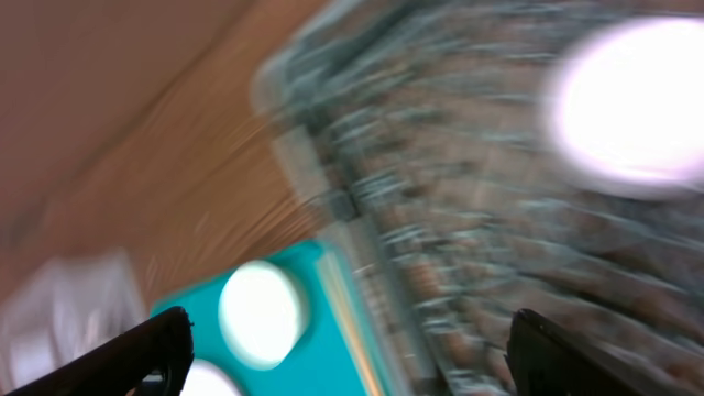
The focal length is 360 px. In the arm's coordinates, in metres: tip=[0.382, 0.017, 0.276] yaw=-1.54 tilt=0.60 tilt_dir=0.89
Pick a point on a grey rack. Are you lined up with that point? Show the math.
Grey rack: pixel (473, 220)
Spot straight below the gripper: (484, 221)
Gap right in the picture ≈ -0.010 m
Gap up in the picture ≈ 0.000 m
Picture right, in the arm's axes = (cos(yaw), sin(yaw)) = (cos(-1.54), sin(-1.54)) = (0.031, -1.000)
Picture up, in the arm's axes = (-sin(yaw), cos(yaw)) = (1.000, 0.031)
Move = gap right × picture right + gap up × picture up = -0.010 × (0.031, -1.000) + 0.000 × (1.000, 0.031) = (0.000, 0.010) m
New position = tip + move = (0.382, 0.017) + (0.000, 0.010) = (0.382, 0.027) m
Distance to move = √(0.000² + 0.010²) = 0.010 m
Lined up (within 0.02 m)? 0.010 < 0.02, so yes
